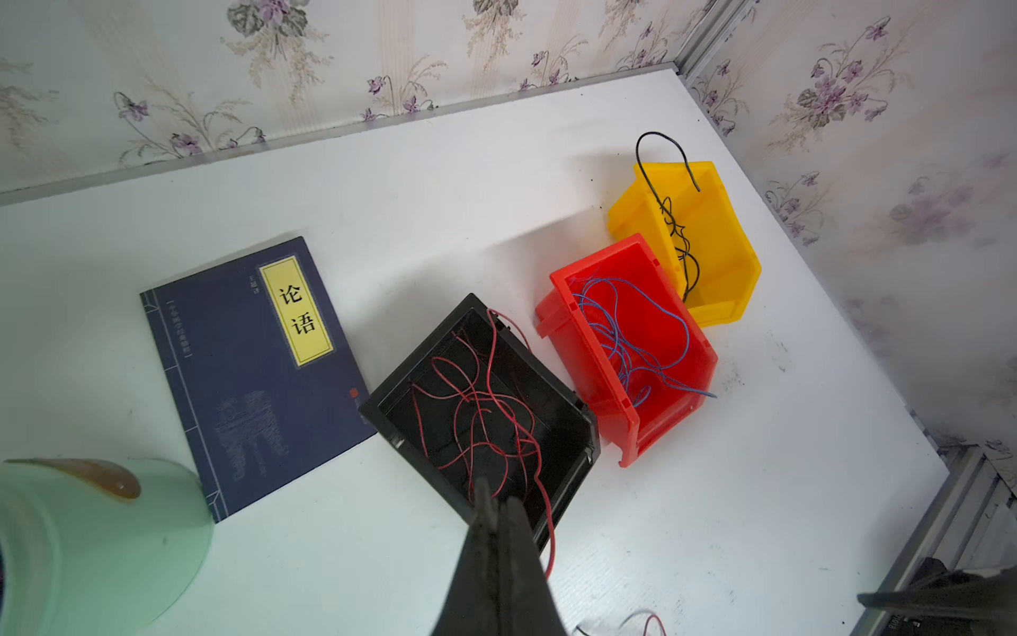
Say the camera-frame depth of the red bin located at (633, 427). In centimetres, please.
about 30.2 cm
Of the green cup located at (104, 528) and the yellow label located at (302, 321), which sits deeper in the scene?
the yellow label
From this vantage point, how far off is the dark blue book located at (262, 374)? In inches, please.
about 11.6 in
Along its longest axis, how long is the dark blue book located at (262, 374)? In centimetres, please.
about 18.2 cm
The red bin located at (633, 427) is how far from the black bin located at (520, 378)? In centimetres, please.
about 10.3 cm
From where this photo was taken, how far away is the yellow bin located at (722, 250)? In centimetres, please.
about 43.3 cm
